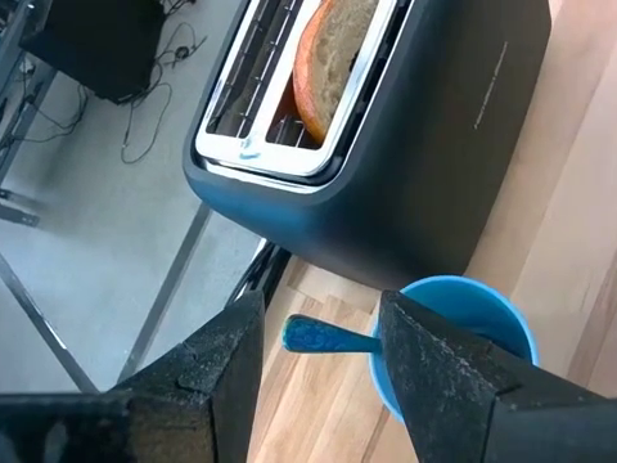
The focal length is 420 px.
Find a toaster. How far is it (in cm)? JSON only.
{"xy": [372, 199], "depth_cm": 18.3}
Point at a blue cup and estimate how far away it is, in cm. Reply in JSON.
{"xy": [459, 297], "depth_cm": 22.1}
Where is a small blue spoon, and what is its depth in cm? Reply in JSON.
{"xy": [311, 336], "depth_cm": 19.6}
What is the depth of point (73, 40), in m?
1.991
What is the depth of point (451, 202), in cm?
23.1
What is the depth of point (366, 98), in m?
0.181
